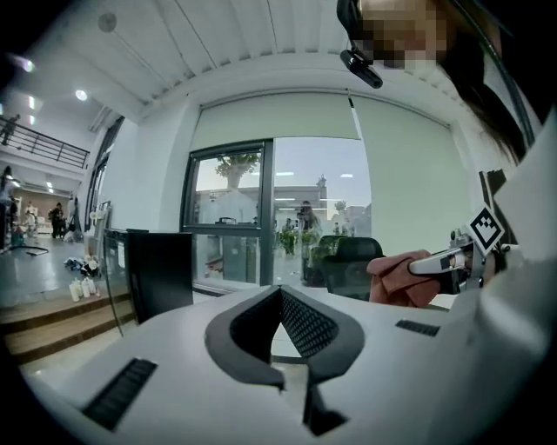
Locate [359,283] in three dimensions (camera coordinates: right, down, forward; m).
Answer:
(0.542, 0.417, 0.753)

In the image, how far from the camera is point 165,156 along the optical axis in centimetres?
97.9

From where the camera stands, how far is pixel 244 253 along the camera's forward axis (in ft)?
3.976

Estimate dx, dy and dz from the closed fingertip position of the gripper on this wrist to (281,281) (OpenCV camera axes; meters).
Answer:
(0.022, 0.487, 1.021)

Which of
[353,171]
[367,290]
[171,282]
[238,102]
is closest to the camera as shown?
[171,282]

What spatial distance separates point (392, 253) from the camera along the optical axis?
894mm

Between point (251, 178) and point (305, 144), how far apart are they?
1.938 ft

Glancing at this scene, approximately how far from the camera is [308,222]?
3.577 ft

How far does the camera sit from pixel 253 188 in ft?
3.864

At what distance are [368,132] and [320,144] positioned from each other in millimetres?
514

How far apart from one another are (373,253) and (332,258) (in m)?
0.326

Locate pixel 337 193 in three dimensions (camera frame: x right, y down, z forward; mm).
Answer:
(497, -241, 1039)

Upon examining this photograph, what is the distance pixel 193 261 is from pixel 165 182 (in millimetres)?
881

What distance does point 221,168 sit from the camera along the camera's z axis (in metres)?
1.240

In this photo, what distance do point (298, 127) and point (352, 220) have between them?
96.6cm

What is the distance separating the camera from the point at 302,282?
3.592ft

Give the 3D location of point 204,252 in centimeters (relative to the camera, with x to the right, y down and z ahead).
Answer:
(-81.1, 33.6, 130.7)

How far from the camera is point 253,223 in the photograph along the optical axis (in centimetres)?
115.5

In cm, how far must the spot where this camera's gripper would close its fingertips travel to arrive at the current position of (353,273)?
90.9

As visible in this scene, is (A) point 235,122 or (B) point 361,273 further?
(A) point 235,122

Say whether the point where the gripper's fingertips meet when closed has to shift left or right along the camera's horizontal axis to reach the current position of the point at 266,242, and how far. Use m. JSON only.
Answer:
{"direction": "left", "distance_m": 0.103}

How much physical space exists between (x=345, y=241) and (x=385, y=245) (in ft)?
1.394

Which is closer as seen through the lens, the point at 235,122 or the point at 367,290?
the point at 367,290

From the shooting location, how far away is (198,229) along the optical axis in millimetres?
1203

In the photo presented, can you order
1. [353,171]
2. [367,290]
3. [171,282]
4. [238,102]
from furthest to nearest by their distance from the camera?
[238,102]
[353,171]
[367,290]
[171,282]

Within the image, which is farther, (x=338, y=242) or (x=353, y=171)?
(x=353, y=171)

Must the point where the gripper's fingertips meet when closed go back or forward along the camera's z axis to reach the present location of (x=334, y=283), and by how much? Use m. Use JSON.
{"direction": "forward", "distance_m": 0.656}
